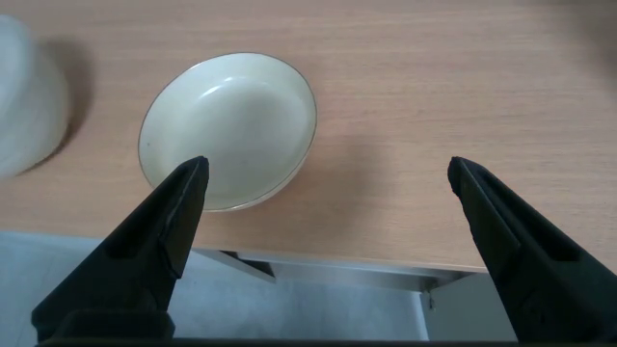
1. Which is closer to where the photo was taken from, the shallow bowl seen at 231,125 or point 462,290?
shallow bowl seen at 231,125
2. What's the distance between the shallow bowl seen at 231,125 and point 262,208 (centimeters)? Digits only.
8.3
3. quick q: point 262,208 farther from cam than point 401,323? Return a boolean.
false
4. Compared with point 266,284, is point 36,103 farther from the camera? Return a boolean.
false
5. Where along the depth axis is point 560,51, counting from the camera (centimeters)? Digits only.
26.0
6. Give the depth of point 357,253 relative to the camera. Measure in centimeters. Digits only.
22.3
7. Point 357,253 from point 36,103, distance (centimeters)? Digits only.
27.3
